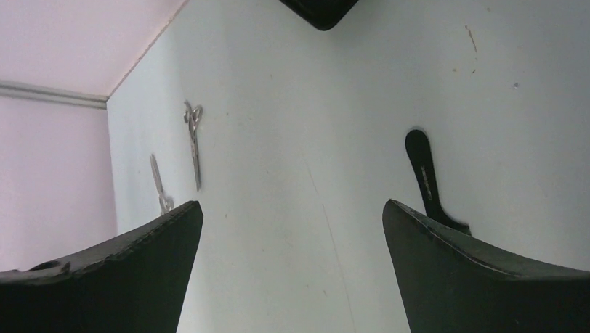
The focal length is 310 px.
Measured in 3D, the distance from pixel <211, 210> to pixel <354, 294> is 28.0 centimeters.
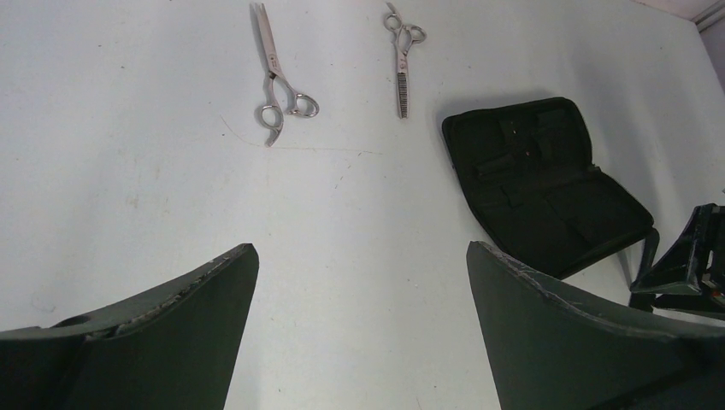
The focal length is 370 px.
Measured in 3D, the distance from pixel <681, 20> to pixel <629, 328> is 96.4 centimeters.
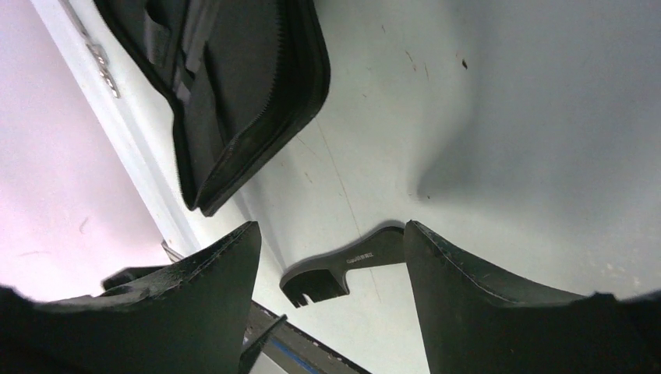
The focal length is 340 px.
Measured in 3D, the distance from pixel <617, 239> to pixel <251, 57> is 15.1 centimeters.
